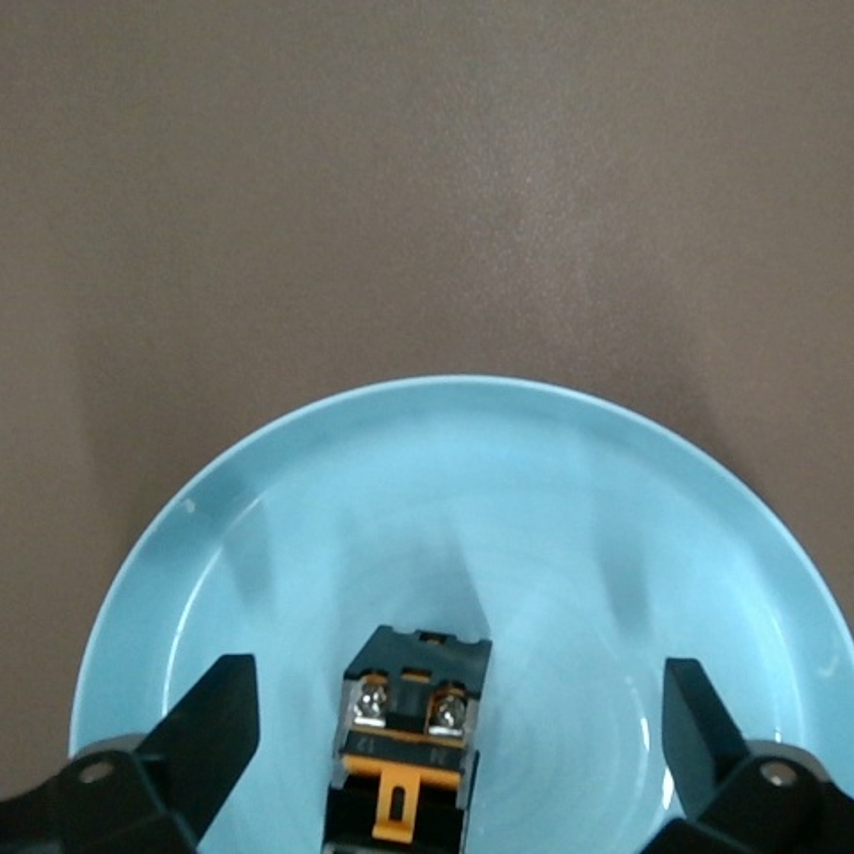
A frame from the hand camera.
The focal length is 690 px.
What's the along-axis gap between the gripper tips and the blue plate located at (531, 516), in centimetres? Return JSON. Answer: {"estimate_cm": 0.8}
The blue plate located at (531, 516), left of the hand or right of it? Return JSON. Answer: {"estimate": "right"}
